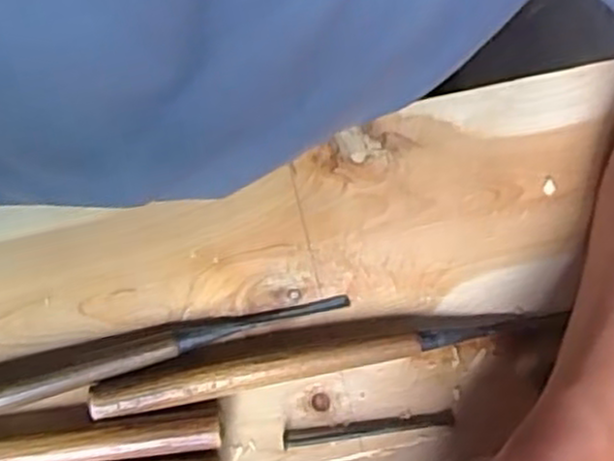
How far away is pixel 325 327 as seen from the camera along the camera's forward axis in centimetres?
37.9

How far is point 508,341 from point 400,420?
6.8cm

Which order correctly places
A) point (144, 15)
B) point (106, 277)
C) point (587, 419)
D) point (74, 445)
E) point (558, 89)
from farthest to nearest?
point (558, 89) → point (106, 277) → point (74, 445) → point (587, 419) → point (144, 15)

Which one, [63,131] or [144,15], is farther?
[63,131]

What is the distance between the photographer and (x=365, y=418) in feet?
1.20

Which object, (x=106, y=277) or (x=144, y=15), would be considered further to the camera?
(x=106, y=277)

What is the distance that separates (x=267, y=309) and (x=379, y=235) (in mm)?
68

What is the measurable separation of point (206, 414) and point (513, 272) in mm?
172

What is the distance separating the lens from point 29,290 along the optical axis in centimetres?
36.3

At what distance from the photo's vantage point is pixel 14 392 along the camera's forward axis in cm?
33.8

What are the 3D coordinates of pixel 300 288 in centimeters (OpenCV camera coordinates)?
(-0.4, 2.9, 38.1)

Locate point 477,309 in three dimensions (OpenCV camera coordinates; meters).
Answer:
(0.086, 0.040, 0.391)

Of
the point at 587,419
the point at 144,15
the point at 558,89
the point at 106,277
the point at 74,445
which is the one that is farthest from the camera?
the point at 558,89

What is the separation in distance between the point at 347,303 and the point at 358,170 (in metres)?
0.07

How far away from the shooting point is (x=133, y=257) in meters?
0.37

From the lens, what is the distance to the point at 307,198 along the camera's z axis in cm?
39.2

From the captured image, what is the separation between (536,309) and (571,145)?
0.292 feet

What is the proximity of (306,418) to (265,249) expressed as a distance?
86 mm

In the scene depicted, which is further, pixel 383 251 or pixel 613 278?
pixel 383 251

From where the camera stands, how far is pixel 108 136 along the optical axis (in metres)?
0.32

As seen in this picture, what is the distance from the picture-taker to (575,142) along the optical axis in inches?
16.26

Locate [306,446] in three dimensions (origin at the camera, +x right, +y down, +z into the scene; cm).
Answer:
(0.0, 10.3, 35.8)

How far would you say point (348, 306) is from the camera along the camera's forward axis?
1.251 ft
